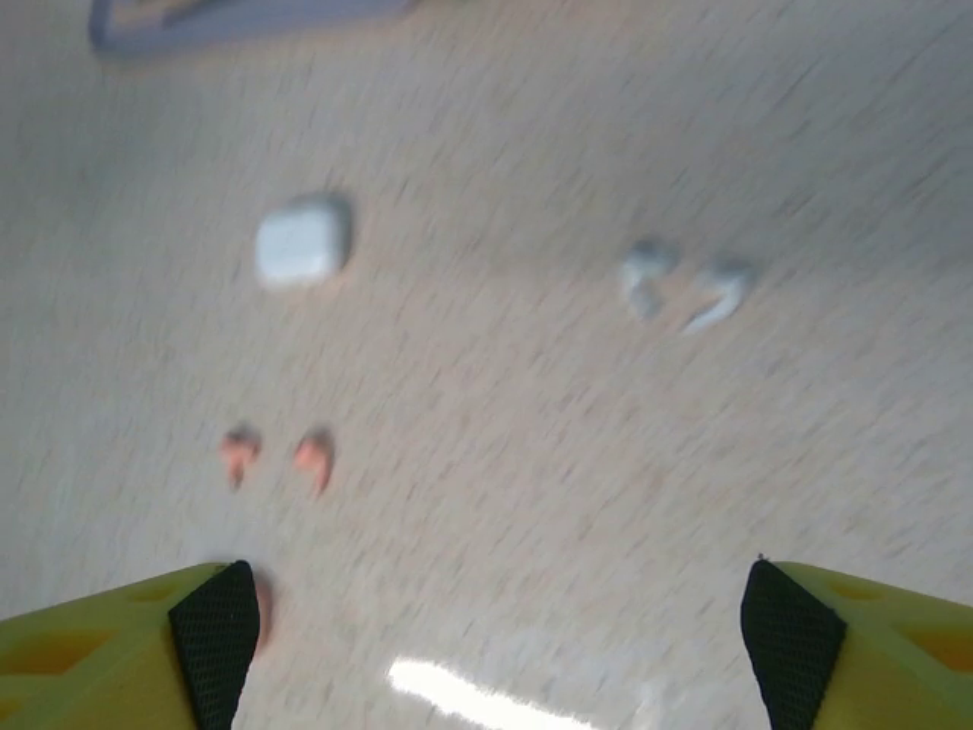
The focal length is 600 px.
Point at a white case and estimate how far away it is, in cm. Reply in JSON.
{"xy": [301, 241], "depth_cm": 33.7}
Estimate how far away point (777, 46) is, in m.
0.268
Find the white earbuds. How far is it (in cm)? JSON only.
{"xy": [642, 285], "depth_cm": 27.4}
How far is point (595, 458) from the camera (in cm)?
27.7
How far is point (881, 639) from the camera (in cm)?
6.5
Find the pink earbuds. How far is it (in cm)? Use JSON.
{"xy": [313, 455], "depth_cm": 32.7}
